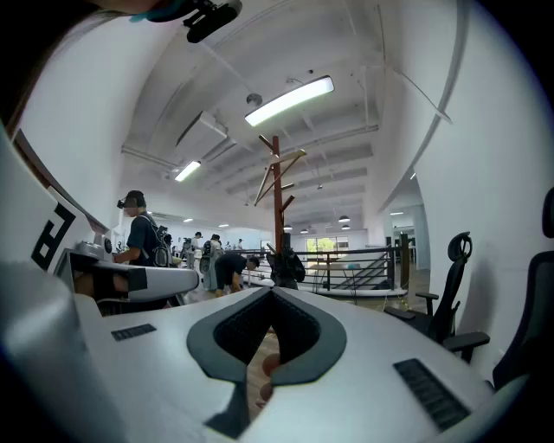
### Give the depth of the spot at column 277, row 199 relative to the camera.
roughly 1.7ft

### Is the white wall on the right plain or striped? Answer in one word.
Plain

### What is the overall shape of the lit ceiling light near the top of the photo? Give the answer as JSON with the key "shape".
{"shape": "long rectangle"}

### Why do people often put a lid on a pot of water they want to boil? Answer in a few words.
To trap heat and boil faster

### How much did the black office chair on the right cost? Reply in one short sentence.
I can't tell the chair's price from a photo.

